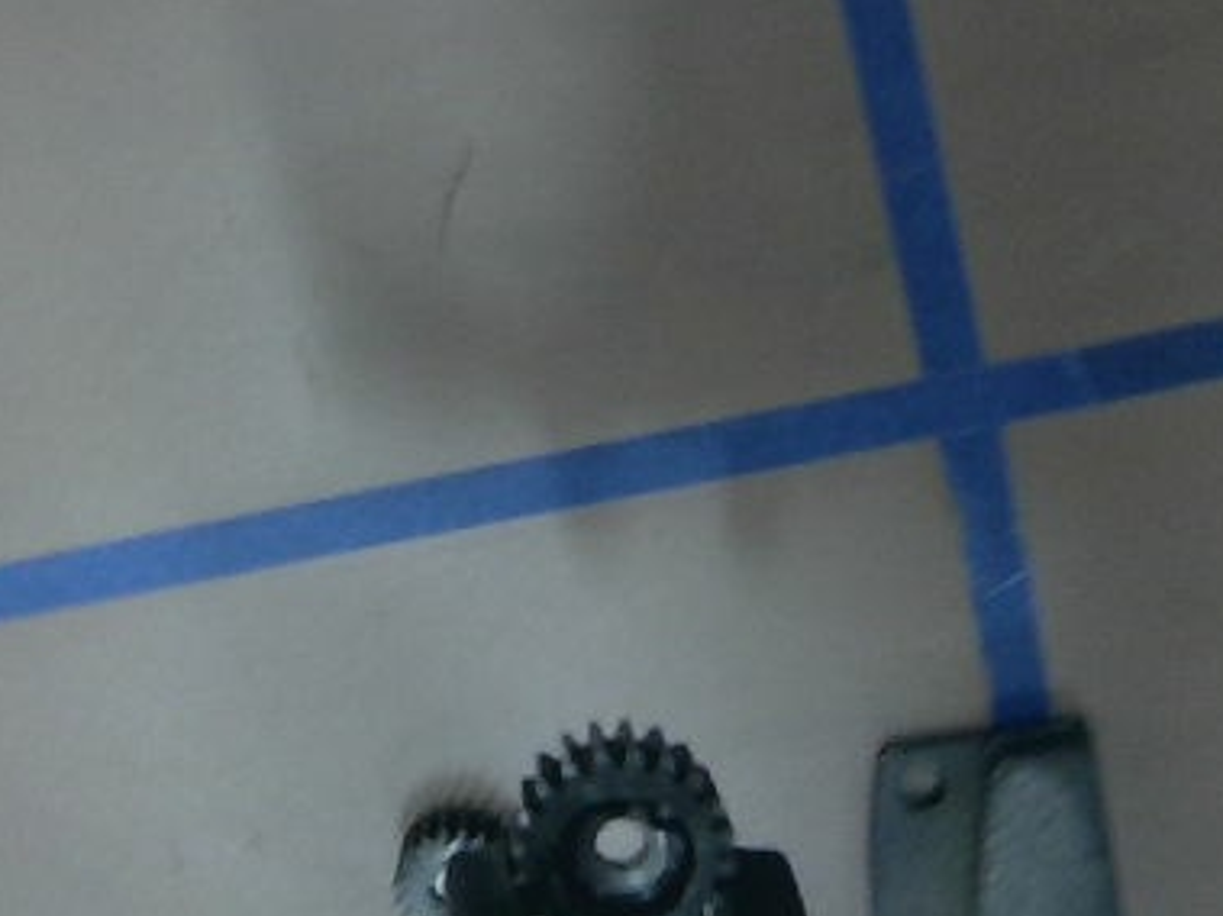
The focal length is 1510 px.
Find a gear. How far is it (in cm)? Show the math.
Location: (627, 827)
Edge pixels: (517, 841), (730, 841)
Size in pixels = 730 - 517 = 213 px
Actual size: about 2.2 cm
Distance = focal length * actual size / size in pixels = 1510 * 2.2 / 213 = 15.6 cm
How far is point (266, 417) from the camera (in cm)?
25.1
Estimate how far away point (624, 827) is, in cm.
16.3
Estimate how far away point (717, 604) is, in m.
0.252
